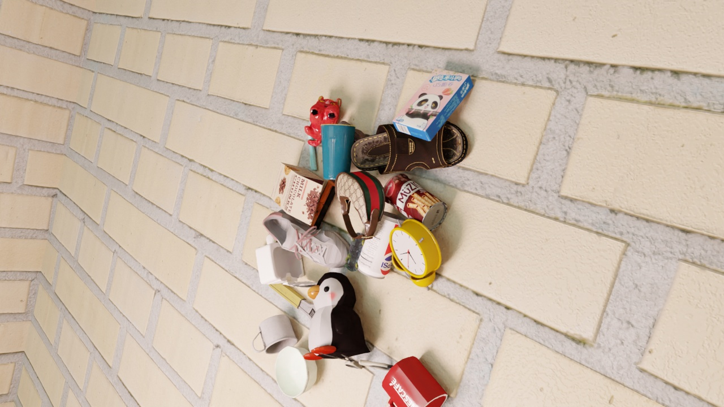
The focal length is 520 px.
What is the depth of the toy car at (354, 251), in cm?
116.8
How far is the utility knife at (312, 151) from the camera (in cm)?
131.8
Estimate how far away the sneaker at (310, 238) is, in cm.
121.4
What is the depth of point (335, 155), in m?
1.12
